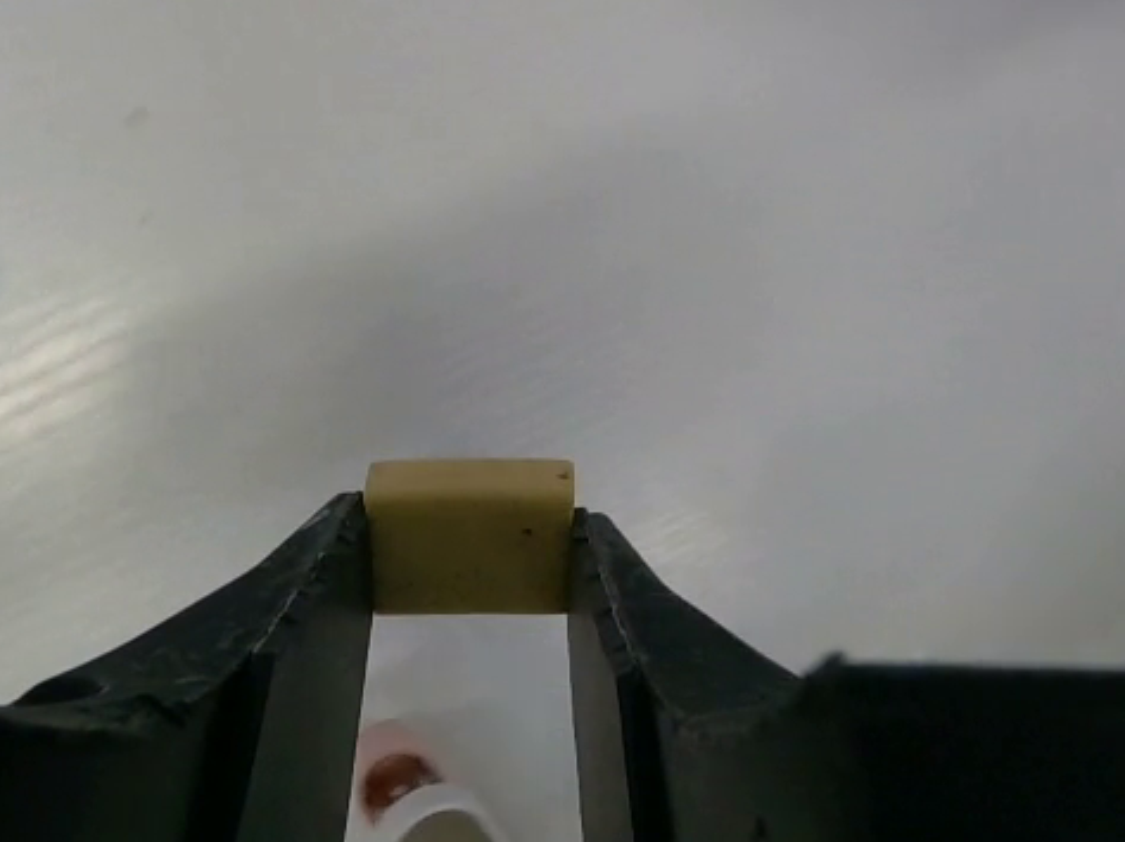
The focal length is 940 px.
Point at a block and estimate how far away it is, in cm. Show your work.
Position in the image: (468, 534)
Endpoints: (468, 461), (468, 613)
Span in the image = 613 - 461 = 152 px
Real span ≈ 2.4 cm
Depth = focal length × real span / span in the image = 940 × 2.4 / 152 = 14.8 cm
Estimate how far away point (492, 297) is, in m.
0.24
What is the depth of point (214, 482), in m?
0.22
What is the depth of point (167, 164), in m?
0.21
